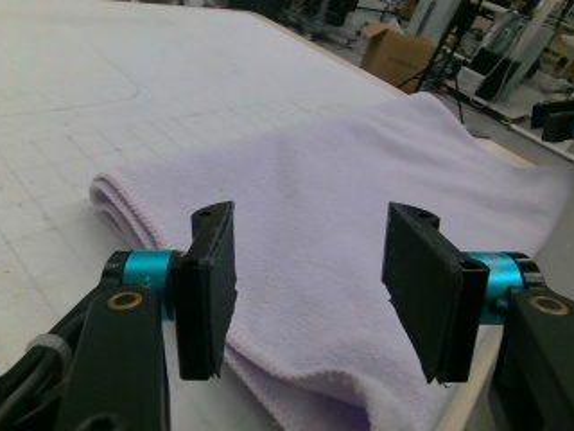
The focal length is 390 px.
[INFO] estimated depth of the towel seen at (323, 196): 0.264 m
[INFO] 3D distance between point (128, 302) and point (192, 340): 0.015 m
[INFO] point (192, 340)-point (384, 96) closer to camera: Point (192, 340)
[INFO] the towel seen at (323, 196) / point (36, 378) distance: 0.219 m
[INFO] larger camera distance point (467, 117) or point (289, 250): Point (467, 117)
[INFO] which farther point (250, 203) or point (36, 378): Point (250, 203)
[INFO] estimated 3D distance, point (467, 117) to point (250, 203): 3.015 m
